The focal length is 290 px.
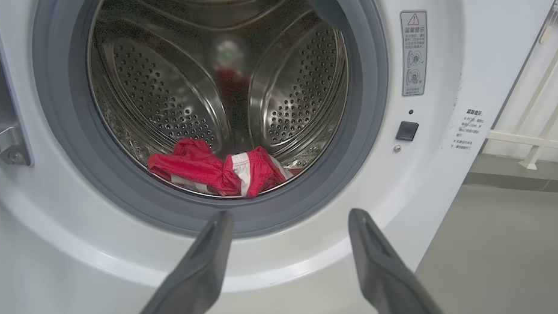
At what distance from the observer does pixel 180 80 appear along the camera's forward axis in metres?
0.65

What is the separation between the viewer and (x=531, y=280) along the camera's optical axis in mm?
833

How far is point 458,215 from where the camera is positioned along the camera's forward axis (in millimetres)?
1142

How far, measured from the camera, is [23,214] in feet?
1.03

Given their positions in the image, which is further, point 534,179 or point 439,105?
point 534,179

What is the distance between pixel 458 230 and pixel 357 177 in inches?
36.26

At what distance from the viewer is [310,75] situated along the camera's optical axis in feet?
2.19

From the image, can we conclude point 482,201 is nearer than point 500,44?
No

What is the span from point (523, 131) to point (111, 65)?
188.0cm

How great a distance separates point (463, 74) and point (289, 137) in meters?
0.44

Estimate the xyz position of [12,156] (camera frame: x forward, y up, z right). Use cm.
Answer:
(29.4, 0.1, -26.6)

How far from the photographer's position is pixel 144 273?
0.38 metres

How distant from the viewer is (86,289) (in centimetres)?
36.2

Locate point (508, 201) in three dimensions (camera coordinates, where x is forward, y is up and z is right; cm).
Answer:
(132.0, -20.9, 109.5)

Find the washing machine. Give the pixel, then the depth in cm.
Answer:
[86,262], 34.4 cm

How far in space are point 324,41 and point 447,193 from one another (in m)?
0.41

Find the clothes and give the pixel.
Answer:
(217, 168)

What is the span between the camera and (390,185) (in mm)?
377

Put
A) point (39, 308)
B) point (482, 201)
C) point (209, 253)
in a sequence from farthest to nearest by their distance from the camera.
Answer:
point (482, 201), point (39, 308), point (209, 253)
